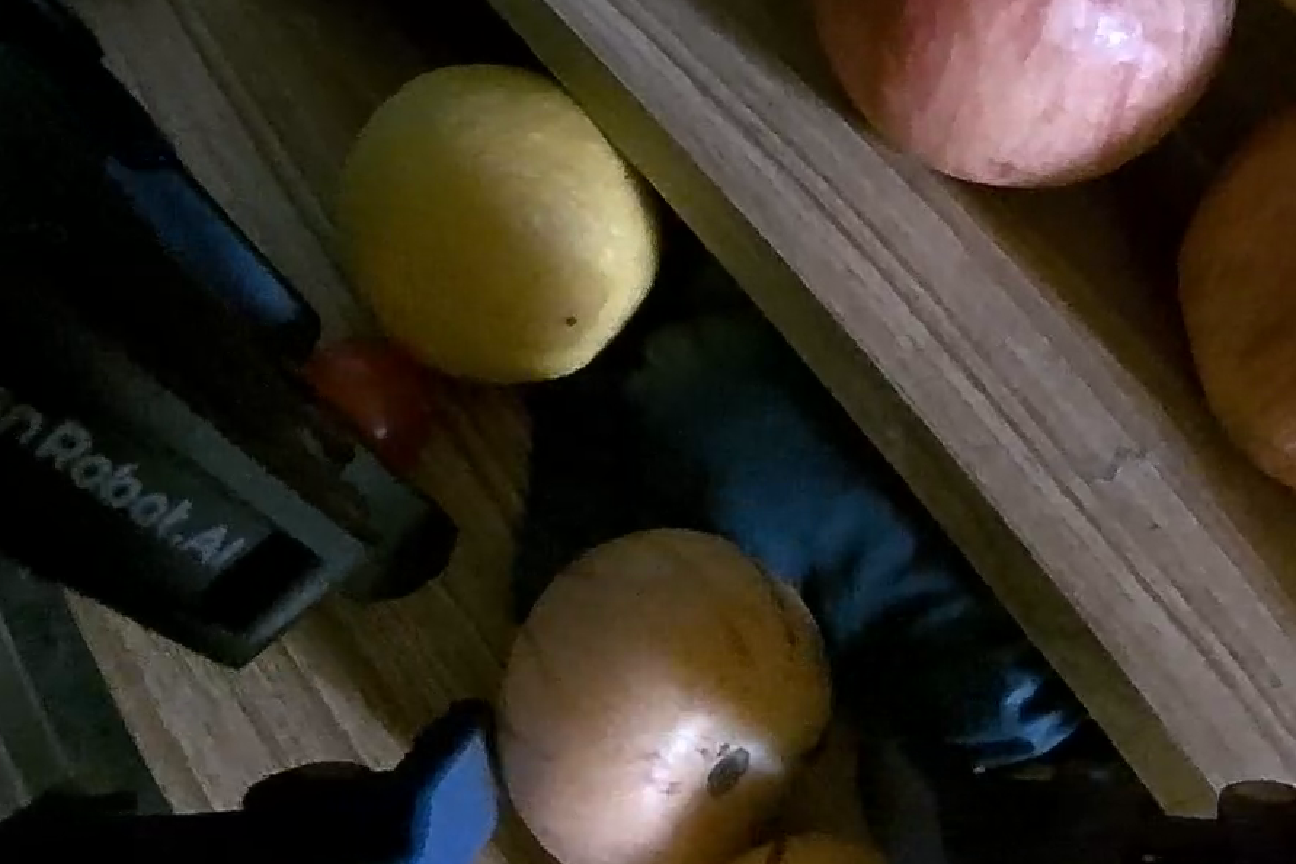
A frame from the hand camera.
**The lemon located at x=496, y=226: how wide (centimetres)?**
Somewhere near 4.8 centimetres.

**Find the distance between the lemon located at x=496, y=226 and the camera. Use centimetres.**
16.6 centimetres or so.

